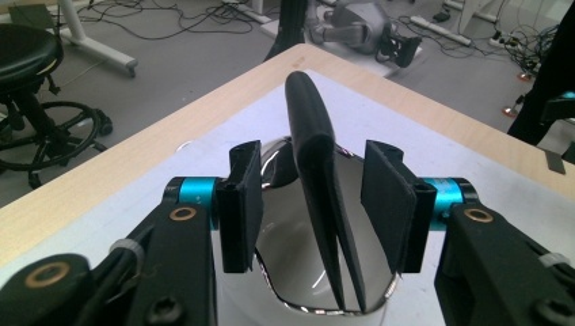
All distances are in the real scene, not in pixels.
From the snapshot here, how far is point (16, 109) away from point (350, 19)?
5.332ft

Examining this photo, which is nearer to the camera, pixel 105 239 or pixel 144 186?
pixel 105 239

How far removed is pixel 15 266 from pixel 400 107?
1.613 ft

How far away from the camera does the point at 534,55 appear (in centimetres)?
205.8

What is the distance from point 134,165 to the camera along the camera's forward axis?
32.8cm

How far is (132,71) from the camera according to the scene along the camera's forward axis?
1452mm

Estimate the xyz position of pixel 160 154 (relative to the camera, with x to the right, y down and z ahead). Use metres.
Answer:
(-0.148, -0.010, 0.343)

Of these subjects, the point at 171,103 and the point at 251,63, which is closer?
the point at 171,103

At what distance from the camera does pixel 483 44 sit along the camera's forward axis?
2.202 meters

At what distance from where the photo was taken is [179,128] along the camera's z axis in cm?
37.6

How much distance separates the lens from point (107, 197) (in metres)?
0.294

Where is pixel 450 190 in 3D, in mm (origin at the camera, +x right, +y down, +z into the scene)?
(46, 8, 83)

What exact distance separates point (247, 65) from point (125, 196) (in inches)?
58.87

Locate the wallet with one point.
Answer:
(312, 128)

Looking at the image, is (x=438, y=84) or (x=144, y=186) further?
(x=438, y=84)

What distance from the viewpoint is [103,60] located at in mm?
1523

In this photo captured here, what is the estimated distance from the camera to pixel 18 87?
72.5 cm

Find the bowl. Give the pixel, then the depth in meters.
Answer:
[285, 258], 0.160 meters

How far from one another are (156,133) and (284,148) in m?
0.244
